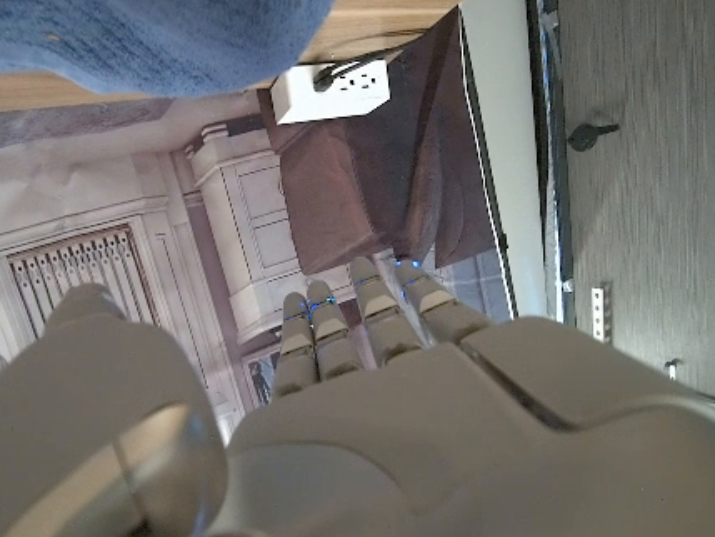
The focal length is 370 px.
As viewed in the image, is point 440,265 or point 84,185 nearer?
point 84,185

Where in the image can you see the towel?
(79, 25)

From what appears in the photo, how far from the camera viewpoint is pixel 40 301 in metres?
0.379

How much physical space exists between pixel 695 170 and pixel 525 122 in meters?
0.581

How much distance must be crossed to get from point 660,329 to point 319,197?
1.676 meters

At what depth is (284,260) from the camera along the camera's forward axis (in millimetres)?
517

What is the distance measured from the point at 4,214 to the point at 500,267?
739 millimetres

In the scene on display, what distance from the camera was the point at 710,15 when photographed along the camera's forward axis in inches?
51.27

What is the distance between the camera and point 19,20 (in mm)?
121

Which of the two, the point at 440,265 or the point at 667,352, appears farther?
the point at 667,352

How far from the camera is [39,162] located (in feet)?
1.224

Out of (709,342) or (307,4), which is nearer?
(307,4)

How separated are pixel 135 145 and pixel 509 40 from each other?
1.703 metres

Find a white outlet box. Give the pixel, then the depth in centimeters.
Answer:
(334, 87), 45.9 centimeters

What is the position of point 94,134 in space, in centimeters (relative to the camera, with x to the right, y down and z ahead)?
(-31.9, -15.1, 40.0)

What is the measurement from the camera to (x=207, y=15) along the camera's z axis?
4.48 inches

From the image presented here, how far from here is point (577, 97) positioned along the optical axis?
1.644m

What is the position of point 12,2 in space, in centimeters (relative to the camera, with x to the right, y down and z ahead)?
(-12.5, -8.9, 11.5)

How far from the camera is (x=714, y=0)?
129.0 centimetres
